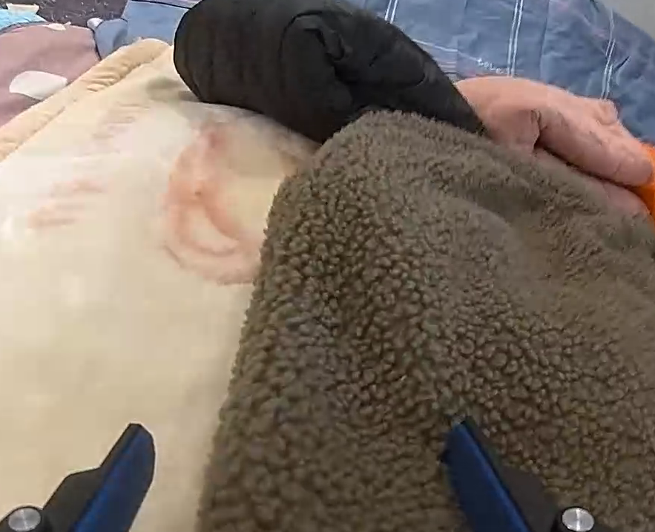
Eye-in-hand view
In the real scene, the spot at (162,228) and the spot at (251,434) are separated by 15 cm, point to point.
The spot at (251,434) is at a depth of 10 cm.
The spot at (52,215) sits 22 cm from the camera.
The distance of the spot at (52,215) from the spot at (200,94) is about 23 cm.
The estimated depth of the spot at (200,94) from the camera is 40 cm.
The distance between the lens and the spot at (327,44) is 27 cm.
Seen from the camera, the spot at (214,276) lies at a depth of 20 cm.
